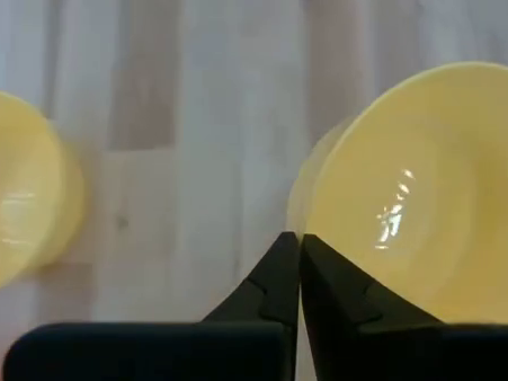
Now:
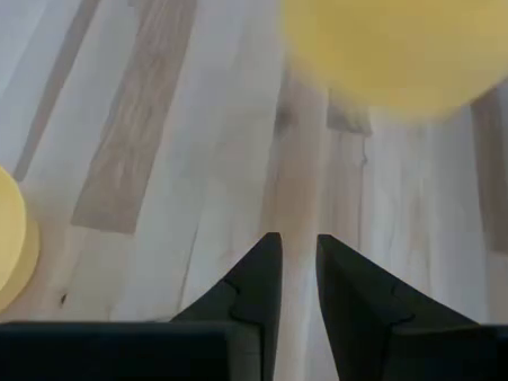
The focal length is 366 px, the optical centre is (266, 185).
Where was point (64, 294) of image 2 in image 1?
[122, 218]
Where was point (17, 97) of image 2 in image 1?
[21, 31]
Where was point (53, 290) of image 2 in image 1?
[110, 216]
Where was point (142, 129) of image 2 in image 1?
[155, 32]
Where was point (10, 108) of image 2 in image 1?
[18, 45]
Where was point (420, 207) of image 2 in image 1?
[498, 46]
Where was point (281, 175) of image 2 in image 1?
[320, 46]
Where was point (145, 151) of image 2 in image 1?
[165, 55]
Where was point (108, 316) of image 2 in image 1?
[169, 230]
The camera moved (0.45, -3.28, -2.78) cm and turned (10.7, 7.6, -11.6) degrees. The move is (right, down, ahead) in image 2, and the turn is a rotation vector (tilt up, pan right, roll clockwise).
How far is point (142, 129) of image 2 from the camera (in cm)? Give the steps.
Same point in image 1: (155, 32)
Lens distortion: small
With the camera's turn undone = (155, 32) rotated by (-10.7, -7.6, 11.6) degrees = (135, 79)
Shift in y = 79 - 129 = -50 px
Pixels from centre = 79 - 185 = -106 px
Depth = (focal length · move down - pixels from centre · move ahead) / shift = (366 · (-3.28) - (-106) · (-2.78)) / (-50) = (-1200.48 - 294.68) / (-50) = -1495.16 / (-50) = 29.9 cm
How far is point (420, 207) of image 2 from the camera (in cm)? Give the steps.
Same point in image 1: (498, 46)
Lens distortion: small
With the camera's turn undone = (498, 46) rotated by (-10.7, -7.6, 11.6) degrees = (442, 165)
Shift in y = 165 - 207 = -42 px
Pixels from centre = 165 - 185 = -20 px
Depth = (focal length · move down - pixels from centre · move ahead) / shift = (366 · (-3.28) - (-20) · (-2.78)) / (-42) = (-1200.48 - 55.6) / (-42) = -1256.08 / (-42) = 29.9 cm
